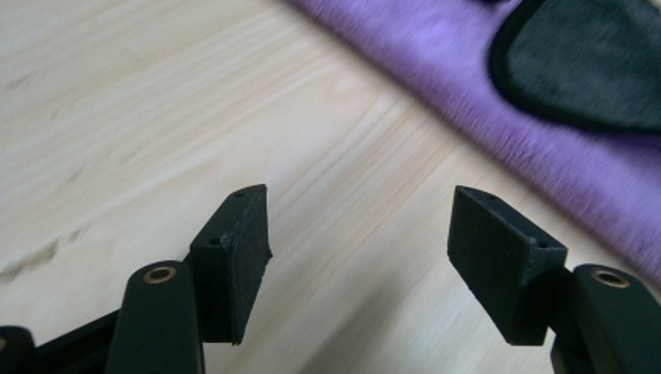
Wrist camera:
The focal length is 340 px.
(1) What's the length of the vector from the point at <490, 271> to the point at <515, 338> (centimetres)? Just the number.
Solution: 1.5
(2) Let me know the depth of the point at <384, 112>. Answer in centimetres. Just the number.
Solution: 16.4
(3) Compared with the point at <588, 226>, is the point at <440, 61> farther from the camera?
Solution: Yes.
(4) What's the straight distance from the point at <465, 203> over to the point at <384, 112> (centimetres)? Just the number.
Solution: 8.2
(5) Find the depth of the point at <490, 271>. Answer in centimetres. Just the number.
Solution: 8.1
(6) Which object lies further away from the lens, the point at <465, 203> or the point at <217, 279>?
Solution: point at <465, 203>
